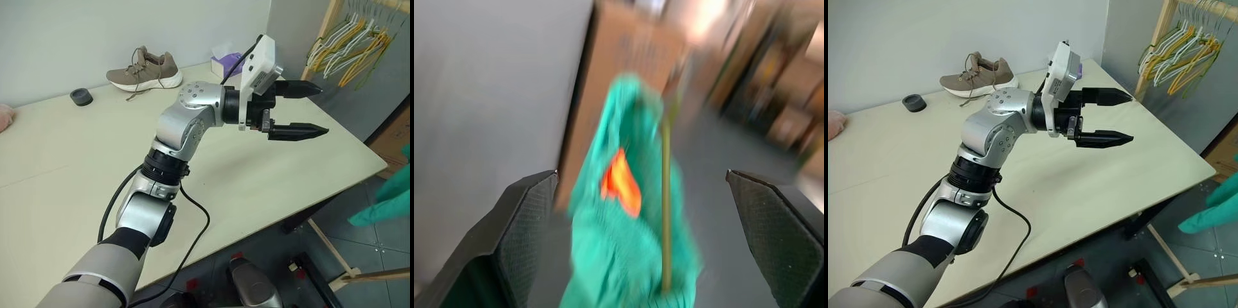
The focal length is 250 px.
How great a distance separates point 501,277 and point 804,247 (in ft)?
0.255

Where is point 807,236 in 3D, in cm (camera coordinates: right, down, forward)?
(4.9, 2.1, 6.4)

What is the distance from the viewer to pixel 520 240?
0.231 feet

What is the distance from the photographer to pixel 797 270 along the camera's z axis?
2.64 inches

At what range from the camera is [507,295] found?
0.065 meters

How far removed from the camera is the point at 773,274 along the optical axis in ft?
0.249

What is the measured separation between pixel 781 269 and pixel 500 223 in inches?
3.19

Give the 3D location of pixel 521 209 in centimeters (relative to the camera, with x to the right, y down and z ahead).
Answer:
(-2.7, 1.6, 7.2)

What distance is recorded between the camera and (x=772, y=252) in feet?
0.252

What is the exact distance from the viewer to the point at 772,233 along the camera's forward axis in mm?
76

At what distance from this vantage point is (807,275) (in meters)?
0.064

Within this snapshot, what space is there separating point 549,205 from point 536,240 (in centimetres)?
1.7

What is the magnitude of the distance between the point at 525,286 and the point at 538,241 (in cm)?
1.4

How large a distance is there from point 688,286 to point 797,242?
83mm

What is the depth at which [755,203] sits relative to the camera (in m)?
0.086

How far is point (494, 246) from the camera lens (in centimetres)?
6.0

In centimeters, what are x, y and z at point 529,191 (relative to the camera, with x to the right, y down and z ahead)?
(-2.7, 1.2, 7.9)
